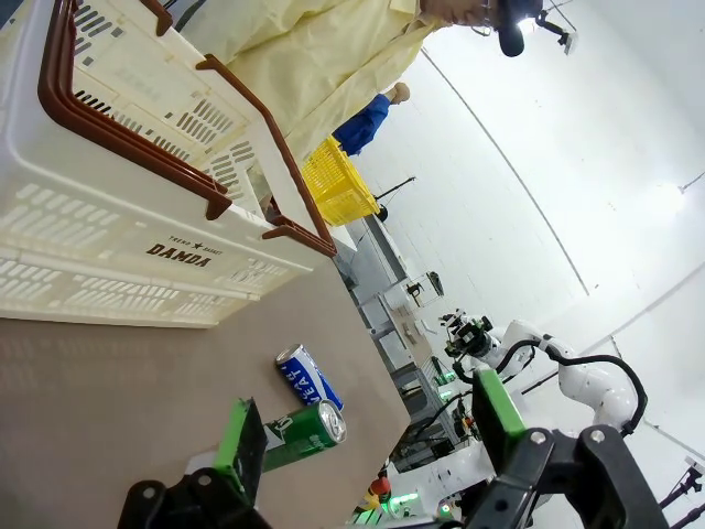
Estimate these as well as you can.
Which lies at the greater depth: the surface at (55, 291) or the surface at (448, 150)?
surface at (448, 150)

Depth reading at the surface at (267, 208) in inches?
20.4

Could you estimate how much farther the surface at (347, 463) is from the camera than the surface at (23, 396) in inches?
20.3

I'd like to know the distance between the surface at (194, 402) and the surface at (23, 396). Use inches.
8.9

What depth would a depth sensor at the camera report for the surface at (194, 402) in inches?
17.0

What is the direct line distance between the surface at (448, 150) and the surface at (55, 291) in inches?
164.0

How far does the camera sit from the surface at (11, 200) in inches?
6.0

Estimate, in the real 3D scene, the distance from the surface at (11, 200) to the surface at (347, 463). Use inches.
29.2

